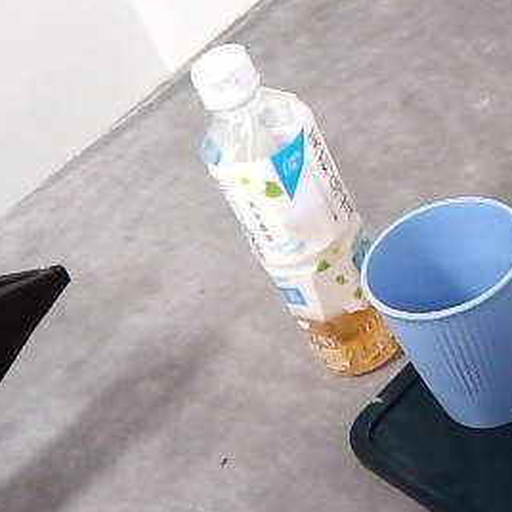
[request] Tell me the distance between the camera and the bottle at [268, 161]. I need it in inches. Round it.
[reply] 17in
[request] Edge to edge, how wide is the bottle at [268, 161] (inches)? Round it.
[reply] 2in
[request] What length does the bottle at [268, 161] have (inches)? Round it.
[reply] 8in
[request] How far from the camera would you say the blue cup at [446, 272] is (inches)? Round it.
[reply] 18in
